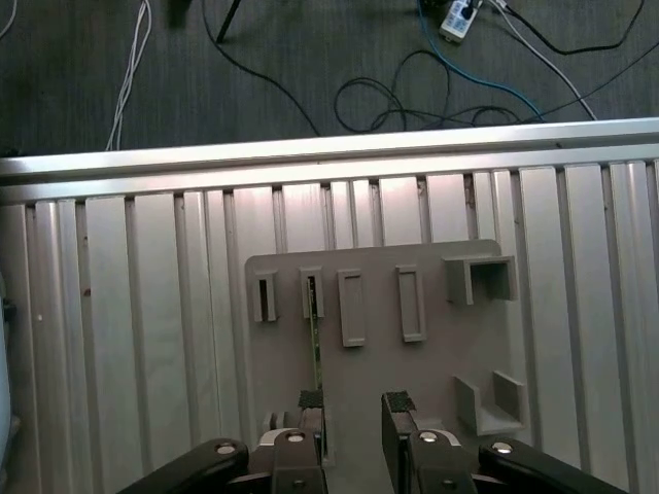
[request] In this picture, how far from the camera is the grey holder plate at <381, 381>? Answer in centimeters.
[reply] Estimated at 32.3 cm.
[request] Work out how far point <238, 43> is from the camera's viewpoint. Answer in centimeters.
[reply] Roughly 118.1 cm from the viewpoint.
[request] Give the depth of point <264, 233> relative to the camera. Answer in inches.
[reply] About 13.1 in from the camera.
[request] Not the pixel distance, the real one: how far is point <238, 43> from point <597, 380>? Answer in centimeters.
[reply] Just about 121.0 cm.
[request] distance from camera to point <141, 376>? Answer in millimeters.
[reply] 324 mm, roughly.
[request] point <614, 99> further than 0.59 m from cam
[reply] yep
